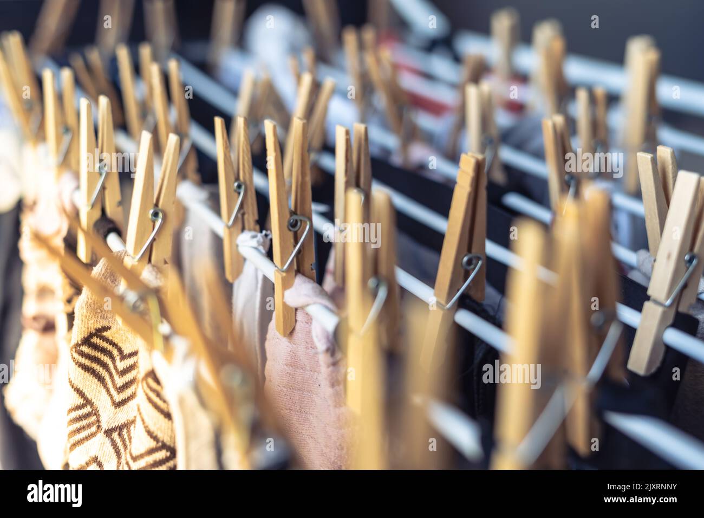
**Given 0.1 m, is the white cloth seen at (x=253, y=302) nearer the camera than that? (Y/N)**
N

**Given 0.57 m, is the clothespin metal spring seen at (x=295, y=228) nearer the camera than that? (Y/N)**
Y

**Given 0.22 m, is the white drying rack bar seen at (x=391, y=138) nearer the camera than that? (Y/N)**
N

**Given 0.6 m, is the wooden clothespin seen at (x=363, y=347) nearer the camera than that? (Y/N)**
Y

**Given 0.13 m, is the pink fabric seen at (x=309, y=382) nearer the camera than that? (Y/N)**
N

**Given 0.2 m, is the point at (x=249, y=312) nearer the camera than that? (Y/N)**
N

